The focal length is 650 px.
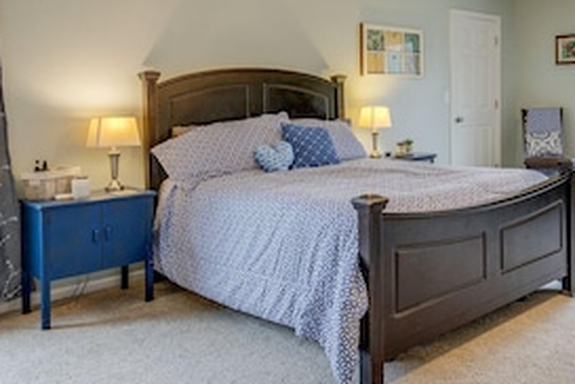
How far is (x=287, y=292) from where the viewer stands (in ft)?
10.4

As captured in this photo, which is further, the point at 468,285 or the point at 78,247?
the point at 78,247

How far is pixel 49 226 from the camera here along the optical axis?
3.82m

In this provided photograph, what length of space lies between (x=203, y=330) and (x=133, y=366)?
466 millimetres

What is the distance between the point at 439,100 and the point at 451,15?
2.98 ft

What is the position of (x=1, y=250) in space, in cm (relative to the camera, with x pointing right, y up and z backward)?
(-152, -29, -405)

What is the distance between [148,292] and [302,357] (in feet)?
4.47

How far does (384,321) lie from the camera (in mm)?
2721

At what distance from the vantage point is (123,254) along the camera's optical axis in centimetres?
409

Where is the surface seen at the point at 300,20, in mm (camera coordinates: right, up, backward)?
(110, 1410, -5256)

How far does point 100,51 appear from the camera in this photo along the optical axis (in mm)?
4359

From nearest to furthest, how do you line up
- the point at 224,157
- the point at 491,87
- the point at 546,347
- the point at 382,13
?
the point at 546,347 < the point at 224,157 < the point at 382,13 < the point at 491,87

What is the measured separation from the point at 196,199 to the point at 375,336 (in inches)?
63.8

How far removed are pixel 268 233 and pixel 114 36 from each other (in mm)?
1921

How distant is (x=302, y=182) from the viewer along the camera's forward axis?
371 cm

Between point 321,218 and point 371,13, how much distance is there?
3.29 meters

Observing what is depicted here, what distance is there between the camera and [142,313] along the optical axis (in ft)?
13.1

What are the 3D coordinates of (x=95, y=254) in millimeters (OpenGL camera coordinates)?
(-1027, -321, -4000)

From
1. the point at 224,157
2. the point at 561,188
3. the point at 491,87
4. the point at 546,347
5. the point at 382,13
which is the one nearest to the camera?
the point at 546,347

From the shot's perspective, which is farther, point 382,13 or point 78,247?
point 382,13

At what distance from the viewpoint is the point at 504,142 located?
23.6ft

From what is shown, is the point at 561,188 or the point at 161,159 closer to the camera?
the point at 561,188

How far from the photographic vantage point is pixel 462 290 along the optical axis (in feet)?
10.1
